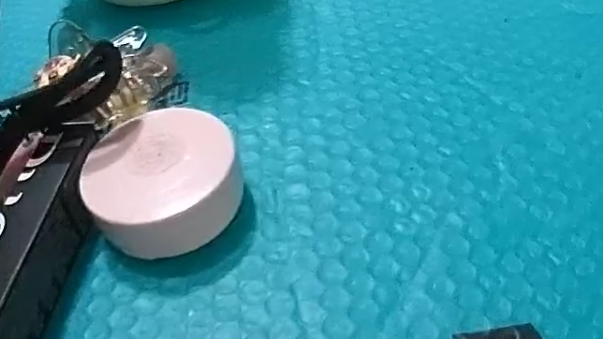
Can the hand, opened 90mm, get around the round pink puck located at [162, 186]? Format: JSON
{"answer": true}

